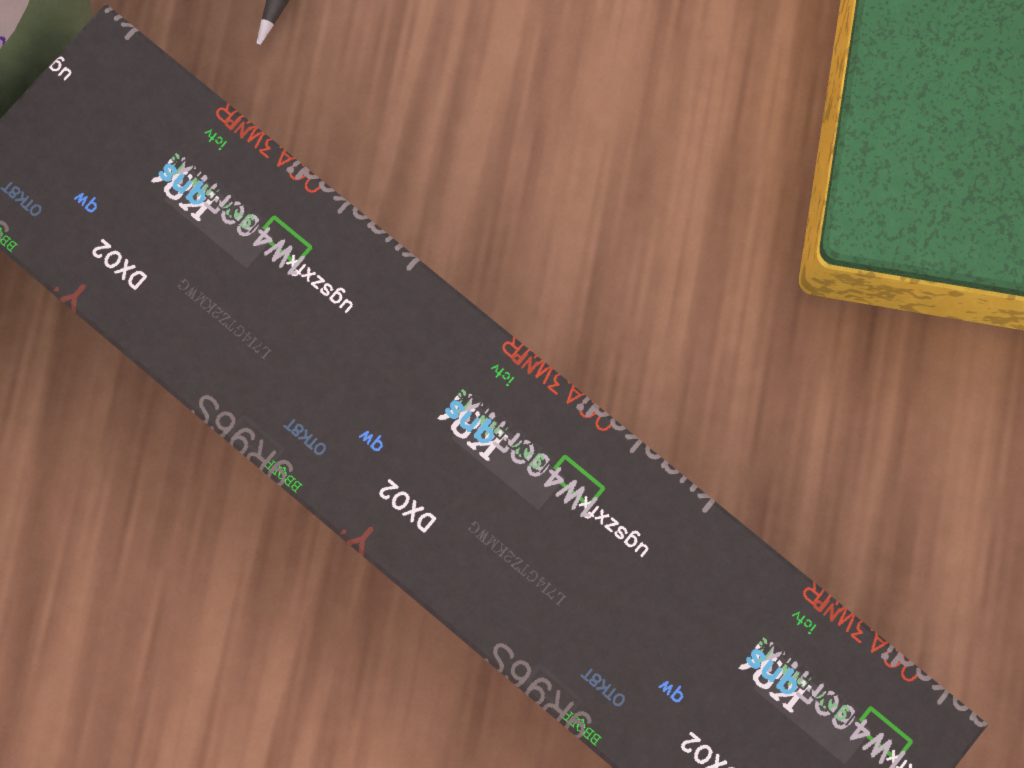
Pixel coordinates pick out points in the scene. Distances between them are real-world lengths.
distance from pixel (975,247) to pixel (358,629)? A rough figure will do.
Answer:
Estimated: 5 inches.
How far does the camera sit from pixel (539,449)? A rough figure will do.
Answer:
12 inches from the camera.
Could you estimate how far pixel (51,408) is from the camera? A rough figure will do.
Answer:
Roughly 14 inches.
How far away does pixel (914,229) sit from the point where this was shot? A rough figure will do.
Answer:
About 13 inches.
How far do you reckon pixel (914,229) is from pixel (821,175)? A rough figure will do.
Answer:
I get 1 inch.
